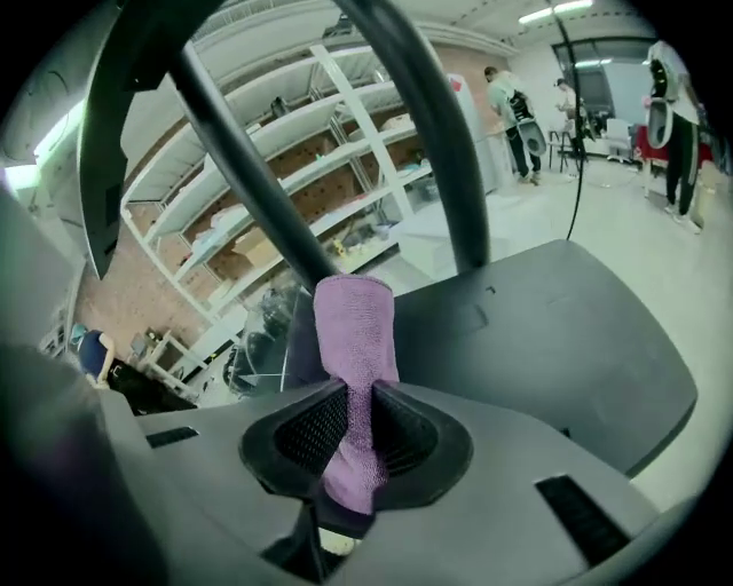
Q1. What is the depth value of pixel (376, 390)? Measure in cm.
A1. Its depth is about 9.7 cm.

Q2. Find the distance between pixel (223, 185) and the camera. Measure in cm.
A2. I'd say 125.9 cm.

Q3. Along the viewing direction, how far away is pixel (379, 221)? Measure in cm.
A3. I'd estimate 201.2 cm.

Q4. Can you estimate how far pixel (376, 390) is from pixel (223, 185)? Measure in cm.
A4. That's roughly 212.0 cm.

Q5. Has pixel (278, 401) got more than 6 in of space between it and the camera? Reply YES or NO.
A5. NO

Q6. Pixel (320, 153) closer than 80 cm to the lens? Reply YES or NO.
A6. NO

